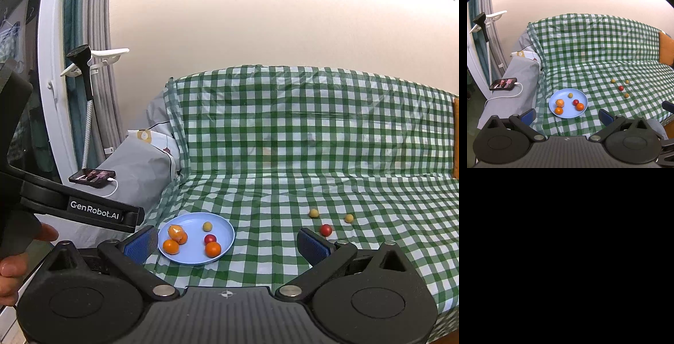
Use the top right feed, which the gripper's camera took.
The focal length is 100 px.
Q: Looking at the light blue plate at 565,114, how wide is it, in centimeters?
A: 19.5
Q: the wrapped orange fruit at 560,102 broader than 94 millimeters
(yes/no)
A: No.
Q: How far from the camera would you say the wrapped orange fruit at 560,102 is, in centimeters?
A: 42.6
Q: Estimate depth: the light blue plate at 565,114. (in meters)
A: 0.434
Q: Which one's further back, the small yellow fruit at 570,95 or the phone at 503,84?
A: small yellow fruit
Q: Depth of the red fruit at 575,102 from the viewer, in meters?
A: 0.465
